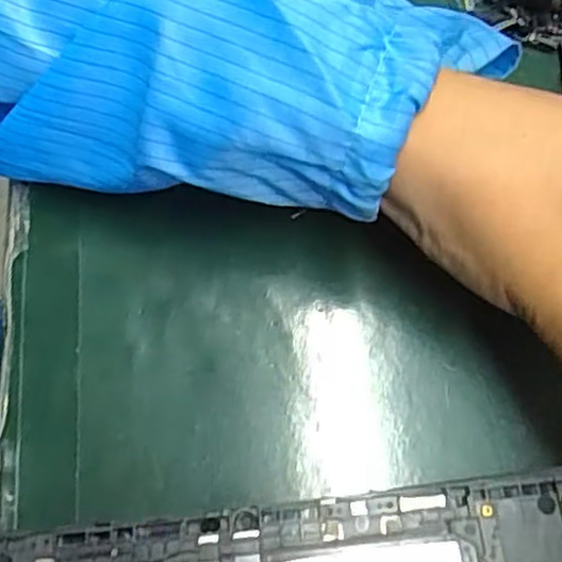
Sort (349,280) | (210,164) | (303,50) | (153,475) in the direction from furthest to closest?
(349,280) > (153,475) > (210,164) > (303,50)

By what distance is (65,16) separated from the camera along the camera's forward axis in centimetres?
21.8

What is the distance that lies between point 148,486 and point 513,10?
0.217 meters

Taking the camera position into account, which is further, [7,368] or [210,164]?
[7,368]

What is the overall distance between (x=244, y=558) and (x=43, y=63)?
156 mm

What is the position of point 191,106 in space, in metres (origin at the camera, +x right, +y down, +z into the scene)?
(-0.025, -0.048, 0.195)

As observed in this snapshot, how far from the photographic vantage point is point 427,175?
0.187 m

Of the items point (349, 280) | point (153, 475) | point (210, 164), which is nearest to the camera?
point (210, 164)

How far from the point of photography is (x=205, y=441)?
0.229 metres

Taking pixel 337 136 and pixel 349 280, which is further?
pixel 349 280

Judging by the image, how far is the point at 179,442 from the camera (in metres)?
0.229

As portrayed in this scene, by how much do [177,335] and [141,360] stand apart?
14mm

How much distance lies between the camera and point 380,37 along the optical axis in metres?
0.189

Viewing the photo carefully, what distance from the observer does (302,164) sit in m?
0.196

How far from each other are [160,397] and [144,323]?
25 mm

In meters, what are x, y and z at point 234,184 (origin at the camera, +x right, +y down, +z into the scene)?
(-0.014, -0.029, 0.214)

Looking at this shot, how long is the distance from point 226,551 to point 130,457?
1.91 inches

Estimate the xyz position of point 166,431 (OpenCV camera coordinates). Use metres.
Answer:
(-0.035, 0.046, 0.230)

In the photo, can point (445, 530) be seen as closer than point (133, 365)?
Yes

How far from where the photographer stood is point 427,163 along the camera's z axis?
186mm

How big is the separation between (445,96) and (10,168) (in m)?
0.147

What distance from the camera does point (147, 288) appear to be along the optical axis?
0.246 meters

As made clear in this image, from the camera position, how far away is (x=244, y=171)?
0.208 metres
